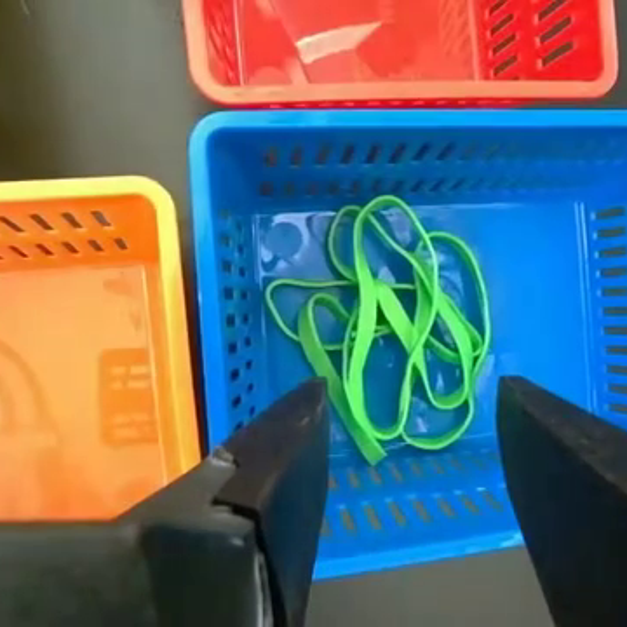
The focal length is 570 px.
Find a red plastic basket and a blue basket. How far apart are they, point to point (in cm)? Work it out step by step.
Red plastic basket: at (286, 53), depth ≈ 19.1 cm
Blue basket: at (587, 197), depth ≈ 20.9 cm
Offset in the image plane ≈ 11.8 cm
Depth offset = 20.9 − 19.1 = 1.8 cm
Distance = √(offset in the image plane² + depth offset²) = √(11.8² + 1.8²) = 11.9 cm
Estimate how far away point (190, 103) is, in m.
0.19
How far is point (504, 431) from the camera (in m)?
0.10
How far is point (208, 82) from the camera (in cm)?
13.2
